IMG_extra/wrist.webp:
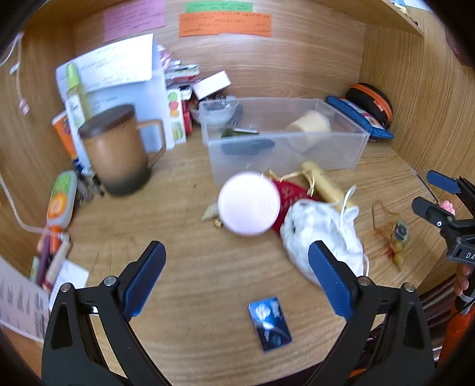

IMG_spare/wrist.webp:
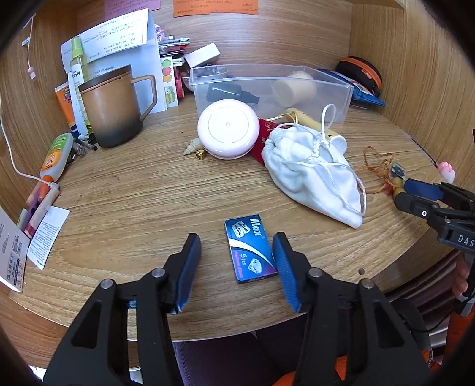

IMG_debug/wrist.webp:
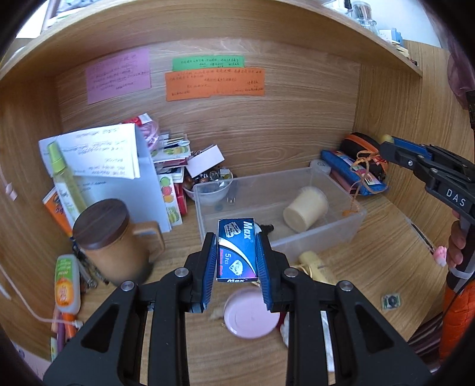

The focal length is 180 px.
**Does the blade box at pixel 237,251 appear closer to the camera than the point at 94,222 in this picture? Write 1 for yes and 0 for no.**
1

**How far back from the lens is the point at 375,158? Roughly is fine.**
36 centimeters.

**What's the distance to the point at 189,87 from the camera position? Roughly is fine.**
31 centimeters.

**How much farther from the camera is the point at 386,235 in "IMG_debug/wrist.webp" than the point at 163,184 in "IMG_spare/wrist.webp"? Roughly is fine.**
11 centimeters.

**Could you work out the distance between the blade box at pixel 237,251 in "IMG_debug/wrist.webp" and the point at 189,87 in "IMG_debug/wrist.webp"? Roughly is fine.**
33 centimeters.

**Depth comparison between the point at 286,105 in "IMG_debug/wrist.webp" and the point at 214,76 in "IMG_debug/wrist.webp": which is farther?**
The point at 286,105 in "IMG_debug/wrist.webp".

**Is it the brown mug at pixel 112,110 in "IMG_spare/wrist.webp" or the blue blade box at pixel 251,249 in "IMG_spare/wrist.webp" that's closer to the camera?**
The blue blade box.

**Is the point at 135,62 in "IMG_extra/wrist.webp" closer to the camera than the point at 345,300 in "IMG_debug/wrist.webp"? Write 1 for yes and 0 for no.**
0

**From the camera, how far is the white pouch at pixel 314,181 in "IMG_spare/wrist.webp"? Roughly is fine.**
13 centimeters.

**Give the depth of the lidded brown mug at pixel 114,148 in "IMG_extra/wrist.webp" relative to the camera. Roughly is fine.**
18 centimeters.

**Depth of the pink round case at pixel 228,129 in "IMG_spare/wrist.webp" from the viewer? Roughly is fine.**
17 centimeters.

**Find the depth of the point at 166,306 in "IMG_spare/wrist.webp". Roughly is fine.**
6 centimeters.

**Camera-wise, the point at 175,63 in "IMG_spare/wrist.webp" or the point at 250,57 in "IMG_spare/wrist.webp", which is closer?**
The point at 175,63 in "IMG_spare/wrist.webp".

